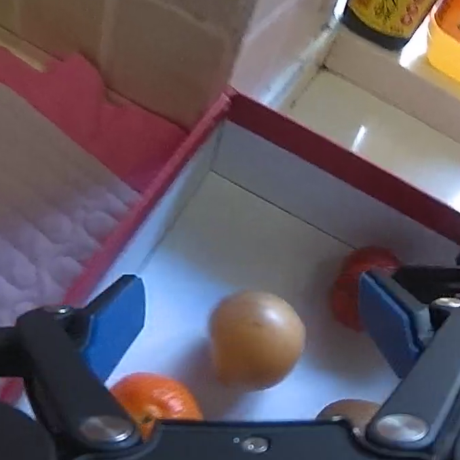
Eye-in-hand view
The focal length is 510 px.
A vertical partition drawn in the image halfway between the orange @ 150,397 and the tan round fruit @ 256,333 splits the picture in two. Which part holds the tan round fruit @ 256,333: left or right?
right
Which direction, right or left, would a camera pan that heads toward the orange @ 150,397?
left
